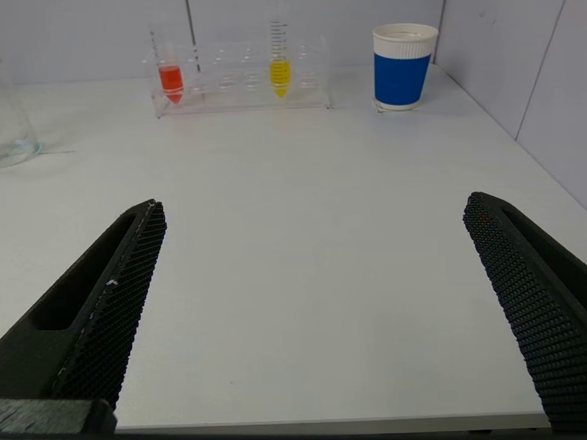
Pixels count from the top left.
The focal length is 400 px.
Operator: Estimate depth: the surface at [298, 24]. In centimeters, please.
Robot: roughly 63.6 cm
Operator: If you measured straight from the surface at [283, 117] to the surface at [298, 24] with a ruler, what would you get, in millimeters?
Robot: roughly 210 mm
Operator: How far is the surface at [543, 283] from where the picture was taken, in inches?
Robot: roughly 3.4 in
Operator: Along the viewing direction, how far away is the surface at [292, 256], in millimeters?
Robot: roughly 316 mm
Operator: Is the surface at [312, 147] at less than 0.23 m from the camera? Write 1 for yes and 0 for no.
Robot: 0
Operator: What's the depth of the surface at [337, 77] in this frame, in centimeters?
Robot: roughly 63.5 cm
